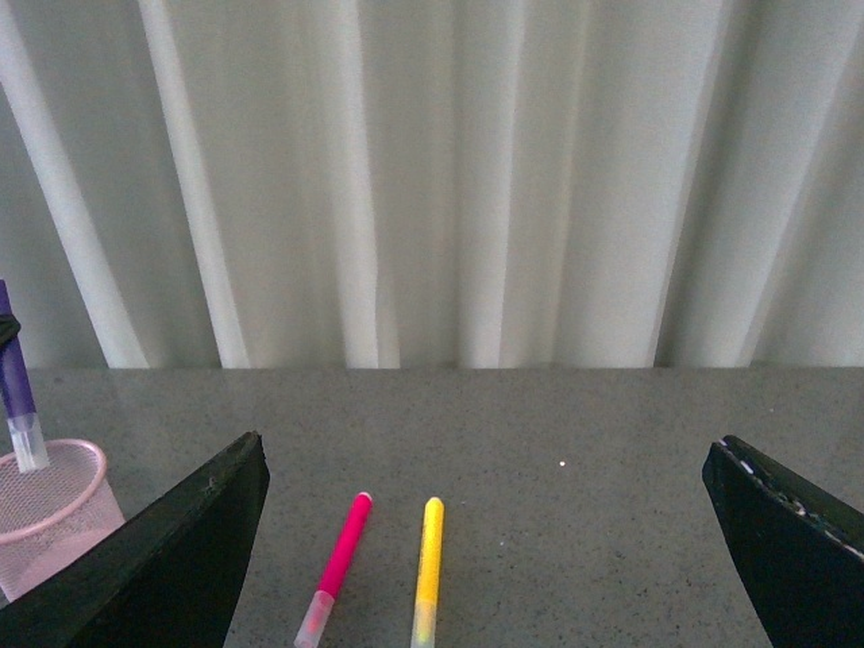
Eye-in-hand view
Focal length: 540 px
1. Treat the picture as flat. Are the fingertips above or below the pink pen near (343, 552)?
above
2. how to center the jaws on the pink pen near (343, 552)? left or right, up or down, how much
left: 7.6 centimetres, down: 28.0 centimetres
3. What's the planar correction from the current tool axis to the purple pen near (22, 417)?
left: 24.8 centimetres, down: 13.0 centimetres
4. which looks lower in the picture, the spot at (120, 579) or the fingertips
the spot at (120, 579)
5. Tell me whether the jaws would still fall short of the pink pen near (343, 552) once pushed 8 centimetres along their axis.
yep
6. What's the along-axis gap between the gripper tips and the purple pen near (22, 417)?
16.6 centimetres
